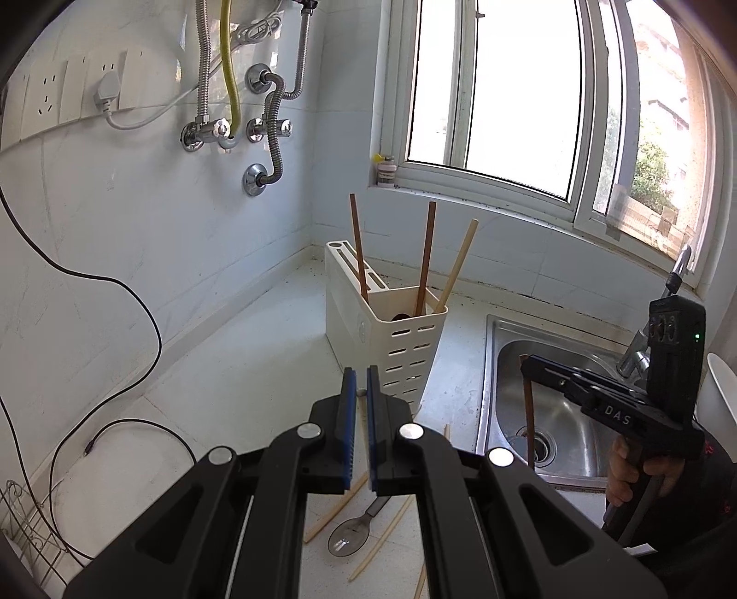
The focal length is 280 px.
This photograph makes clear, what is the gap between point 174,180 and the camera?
1.024 feet

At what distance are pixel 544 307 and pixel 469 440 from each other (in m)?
0.436

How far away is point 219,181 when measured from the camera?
15.65 inches

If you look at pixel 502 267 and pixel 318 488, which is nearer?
pixel 318 488

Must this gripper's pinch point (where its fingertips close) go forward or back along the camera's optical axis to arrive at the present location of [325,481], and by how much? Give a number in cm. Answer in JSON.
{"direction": "back", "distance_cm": 6.2}

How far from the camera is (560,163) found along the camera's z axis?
506mm

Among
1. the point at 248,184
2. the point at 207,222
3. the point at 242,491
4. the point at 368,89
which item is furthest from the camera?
the point at 368,89

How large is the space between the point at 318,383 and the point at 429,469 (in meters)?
0.353

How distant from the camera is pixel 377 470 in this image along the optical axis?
70 millimetres

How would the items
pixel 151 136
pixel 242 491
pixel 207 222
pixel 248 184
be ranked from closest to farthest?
1. pixel 242 491
2. pixel 151 136
3. pixel 207 222
4. pixel 248 184

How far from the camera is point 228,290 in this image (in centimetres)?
50.2

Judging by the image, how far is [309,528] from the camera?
0.225m

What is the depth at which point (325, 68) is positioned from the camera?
49.3 centimetres

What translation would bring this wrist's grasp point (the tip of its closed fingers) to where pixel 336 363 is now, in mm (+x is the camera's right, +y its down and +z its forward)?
(-44, 49, 308)

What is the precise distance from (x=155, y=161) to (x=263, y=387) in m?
0.362

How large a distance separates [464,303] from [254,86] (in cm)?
63.0

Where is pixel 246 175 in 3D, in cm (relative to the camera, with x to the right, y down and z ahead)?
(-21.6, -24.5, 44.5)

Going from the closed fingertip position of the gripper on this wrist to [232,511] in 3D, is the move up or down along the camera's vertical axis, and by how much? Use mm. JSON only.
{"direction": "down", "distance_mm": 19}

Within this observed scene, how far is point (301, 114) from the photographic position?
0.515 m

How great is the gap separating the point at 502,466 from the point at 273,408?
0.346 metres

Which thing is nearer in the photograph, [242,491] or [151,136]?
[242,491]

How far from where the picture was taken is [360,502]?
257 millimetres

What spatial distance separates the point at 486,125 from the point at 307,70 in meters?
0.451

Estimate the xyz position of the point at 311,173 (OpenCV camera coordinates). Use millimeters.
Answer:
(-133, -340, 646)

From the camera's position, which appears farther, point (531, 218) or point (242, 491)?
point (531, 218)

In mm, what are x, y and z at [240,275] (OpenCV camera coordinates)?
(-248, -69, 527)

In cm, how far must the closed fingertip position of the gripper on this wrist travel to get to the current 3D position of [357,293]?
17.1
